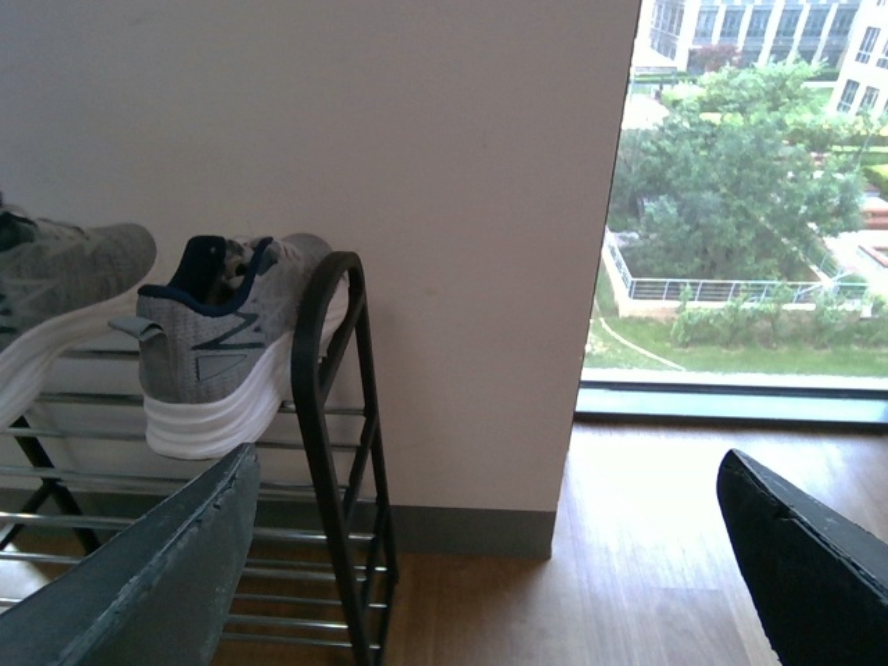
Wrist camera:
[request] How far ahead of your fingertips is the rack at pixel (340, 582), counting only the way the gripper faces?
a: 9.4 inches
b: 19.2 inches
[reply] a: 9.4 inches
[request] Looking at this frame, how far are the fingertips from the sneaker at pixel (214, 329)?
a: 24.9 inches
b: 11.4 inches
[reply] b: 11.4 inches
[request] My fingers vs the rack: how far apart, left to right?
a: left by 4.0 inches
b: right by 4.0 inches
[reply] a: left by 4.0 inches
[request] Do the fingers need to come up or go down in the wrist cam's view to aim at the rack?
a: up
b: down
[reply] b: down
